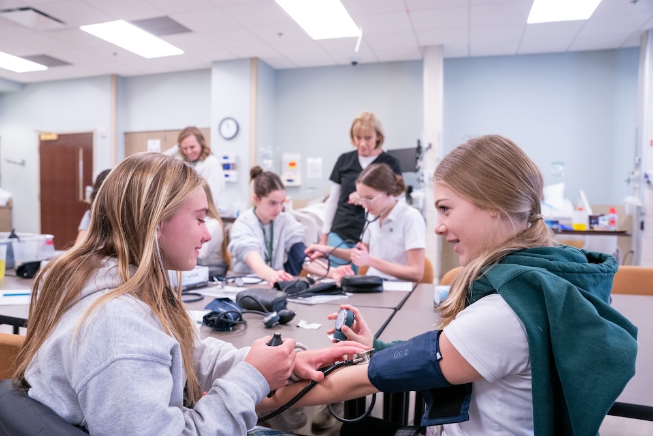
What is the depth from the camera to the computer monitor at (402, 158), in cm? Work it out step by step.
Opposite edges: (387, 152), (416, 152)
True size across the line of sight ~ 34.2 cm
Apparent size = 416 - 387 = 29 px
Focal length ~ 470 px
Depth = focal length * true size / apparent size = 470 * 34.2 / 29 = 554.3 cm
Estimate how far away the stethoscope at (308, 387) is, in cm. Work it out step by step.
Opposite edges: (258, 422), (374, 350)
True size across the line of sight ~ 30.1 cm
Apparent size = sqrt((374 - 258)**2 + (422 - 350)**2) = 137 px
Depth = focal length * true size / apparent size = 470 * 30.1 / 137 = 103.3 cm
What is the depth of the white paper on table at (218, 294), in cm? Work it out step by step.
Opposite edges: (196, 290), (245, 288)
True size across the line of sight ~ 20.0 cm
Apparent size = sqrt((245 - 196)**2 + (290 - 288)**2) = 49 px
Depth = focal length * true size / apparent size = 470 * 20.0 / 49 = 191.8 cm
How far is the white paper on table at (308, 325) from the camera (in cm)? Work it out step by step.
Opposite edges: (298, 323), (320, 327)
True size across the line of sight ~ 6.8 cm
Apparent size = sqrt((320 - 298)**2 + (327 - 323)**2) = 22 px
Depth = focal length * true size / apparent size = 470 * 6.8 / 22 = 145.3 cm
